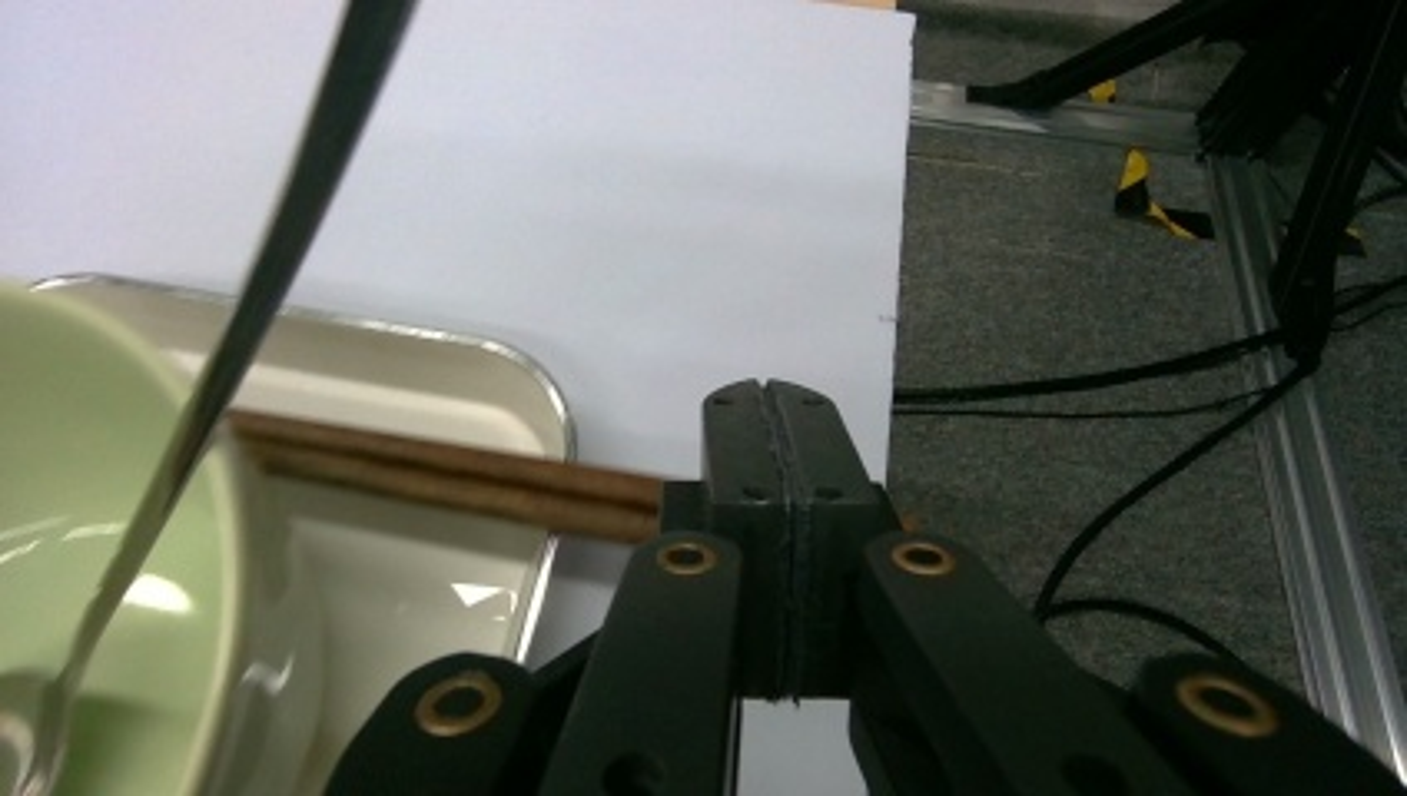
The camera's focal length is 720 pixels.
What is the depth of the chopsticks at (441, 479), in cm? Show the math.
Real span: about 1.3 cm
Endpoints: (437, 506), (447, 444)
Span in the image = sqrt((447 - 437)^2 + (506 - 444)^2) = 63 px
Depth = focal length * real span / span in the image = 720 * 1.3 / 63 = 14.9 cm
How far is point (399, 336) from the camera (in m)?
0.160
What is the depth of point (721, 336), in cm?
17.9
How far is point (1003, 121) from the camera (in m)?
1.078
